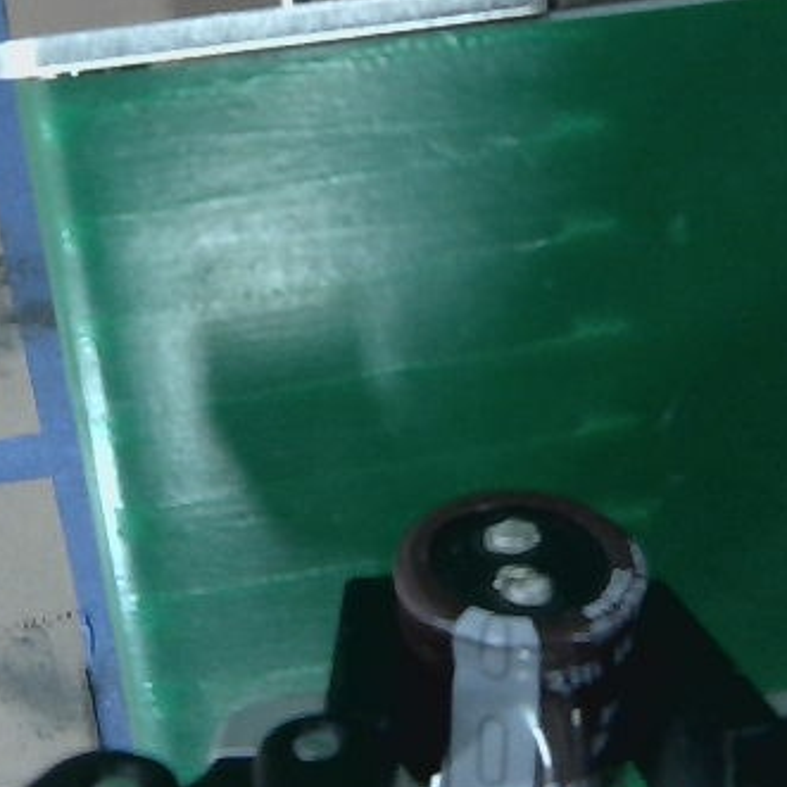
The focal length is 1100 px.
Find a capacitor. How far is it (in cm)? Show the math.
Location: (521, 586)
Edges: (407, 655), (628, 655)
Size in the image = 628 − 407 = 221 px
Real size ≈ 2.6 cm
Distance = focal length × real size / size in the image = 1100 × 2.6 / 221 = 12.9 cm
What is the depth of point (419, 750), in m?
0.132
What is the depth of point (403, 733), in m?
0.130
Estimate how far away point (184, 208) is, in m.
0.161
